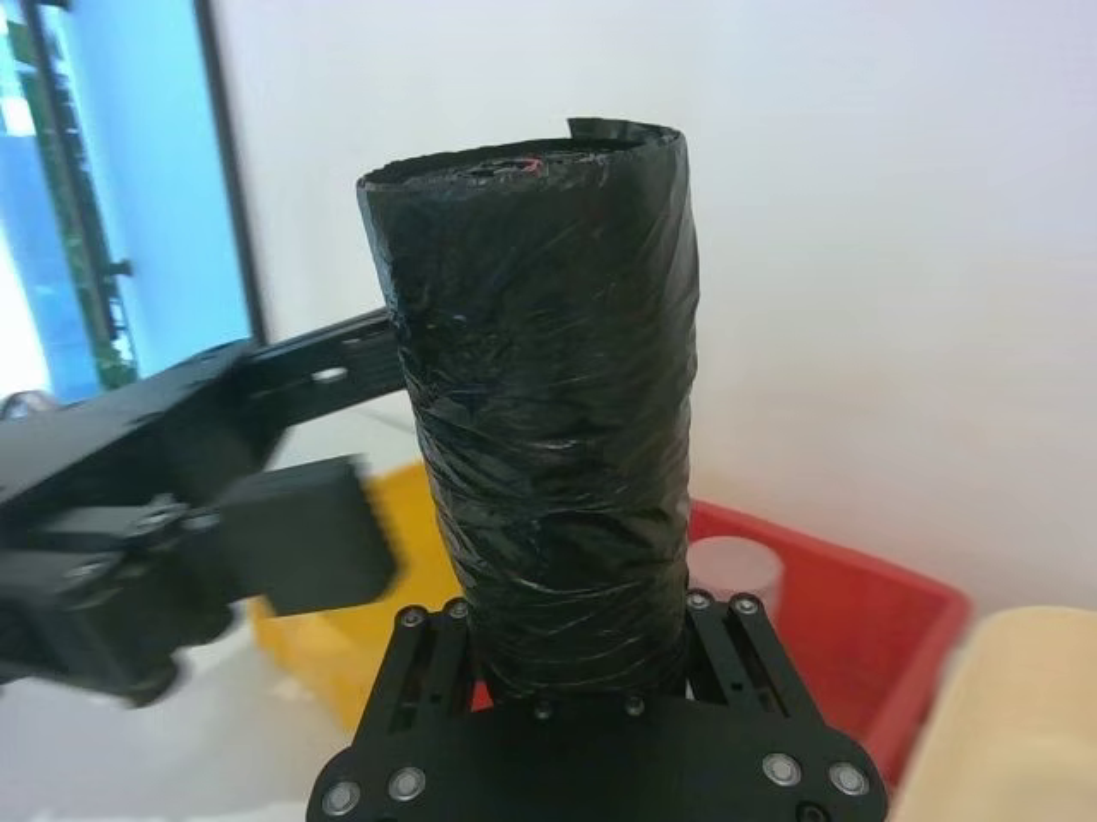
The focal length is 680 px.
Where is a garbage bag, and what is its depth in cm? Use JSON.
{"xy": [539, 261], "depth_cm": 8.1}
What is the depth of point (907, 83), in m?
0.328
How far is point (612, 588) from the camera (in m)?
0.110
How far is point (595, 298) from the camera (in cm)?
8.4
